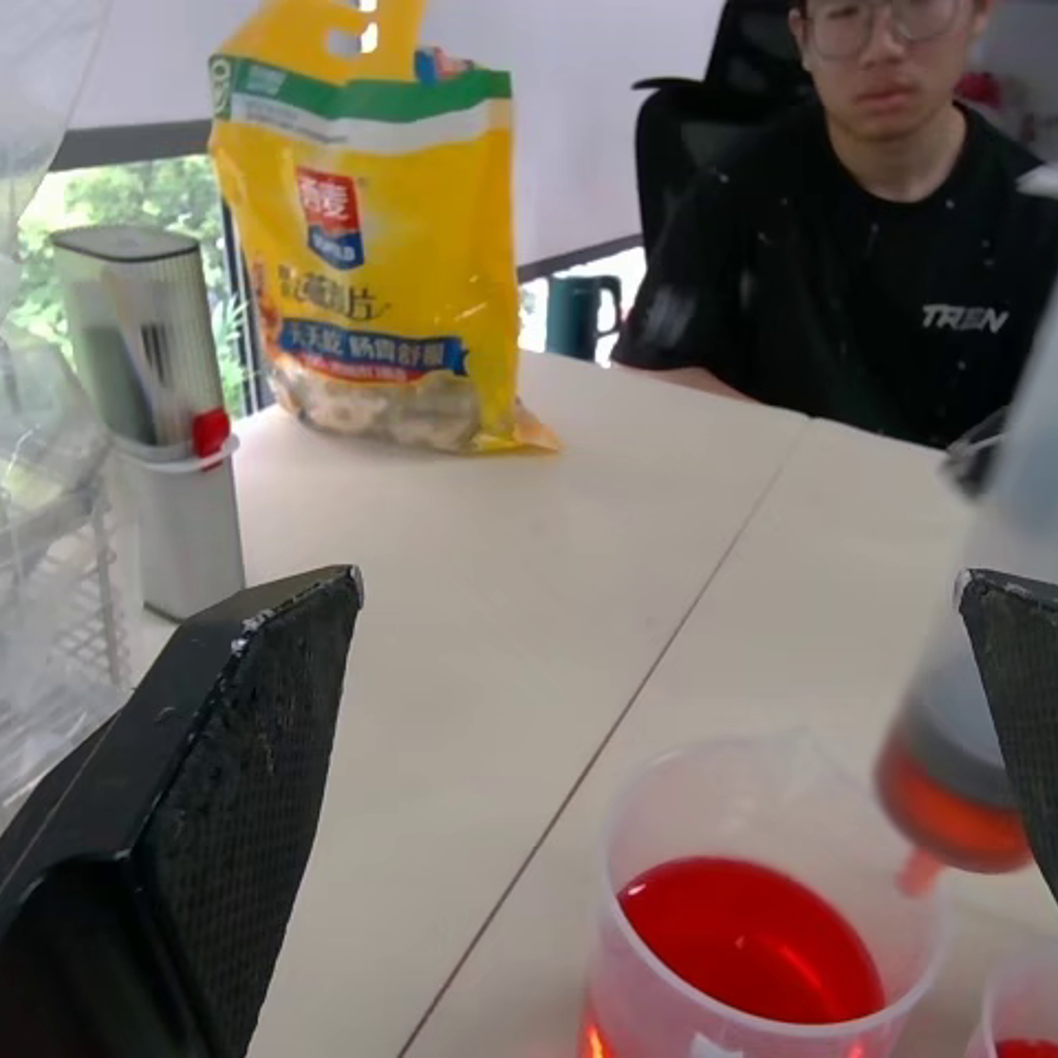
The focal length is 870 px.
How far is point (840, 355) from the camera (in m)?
0.959
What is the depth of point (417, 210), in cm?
50.1
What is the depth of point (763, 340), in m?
0.972
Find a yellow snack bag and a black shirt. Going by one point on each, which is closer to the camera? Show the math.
Yellow snack bag: pixel (362, 144), depth ≈ 48.1 cm
Black shirt: pixel (851, 307), depth ≈ 93.6 cm
Compare the depths: 48.1 < 93.6
Closer: yellow snack bag
